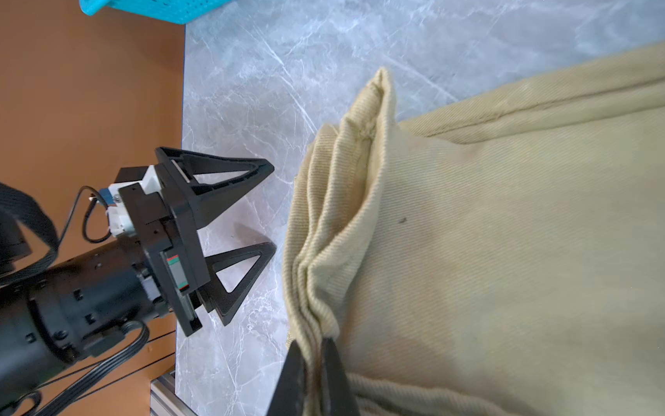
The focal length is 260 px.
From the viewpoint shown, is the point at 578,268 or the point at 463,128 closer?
the point at 578,268

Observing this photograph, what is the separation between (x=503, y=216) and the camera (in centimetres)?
14.8

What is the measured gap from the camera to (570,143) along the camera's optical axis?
147mm

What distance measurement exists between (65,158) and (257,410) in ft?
1.250

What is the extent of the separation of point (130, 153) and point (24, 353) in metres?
0.328

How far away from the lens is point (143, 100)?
0.382 m

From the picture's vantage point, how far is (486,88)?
0.588 feet

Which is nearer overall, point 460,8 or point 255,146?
point 460,8

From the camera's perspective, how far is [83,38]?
0.318 meters

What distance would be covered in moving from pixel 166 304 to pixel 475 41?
0.265 meters

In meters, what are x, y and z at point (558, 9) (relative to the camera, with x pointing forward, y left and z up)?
(0.162, -0.132, 0.108)

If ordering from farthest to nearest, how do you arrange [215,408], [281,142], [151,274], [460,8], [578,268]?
[215,408] → [281,142] → [460,8] → [151,274] → [578,268]

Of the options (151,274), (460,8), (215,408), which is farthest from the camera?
(215,408)

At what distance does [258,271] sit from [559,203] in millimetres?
221

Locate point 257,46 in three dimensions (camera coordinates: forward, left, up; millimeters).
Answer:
(286, 85, 170)

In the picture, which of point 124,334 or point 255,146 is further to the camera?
point 255,146

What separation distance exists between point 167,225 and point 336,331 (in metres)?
0.116

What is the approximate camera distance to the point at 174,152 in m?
0.180

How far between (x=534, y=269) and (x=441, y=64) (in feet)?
0.455

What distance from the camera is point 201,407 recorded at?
347 mm

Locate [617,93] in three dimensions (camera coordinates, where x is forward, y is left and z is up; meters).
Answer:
(0.140, -0.141, 0.053)

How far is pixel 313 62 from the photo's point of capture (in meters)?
0.249

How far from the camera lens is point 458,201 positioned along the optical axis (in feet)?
0.514
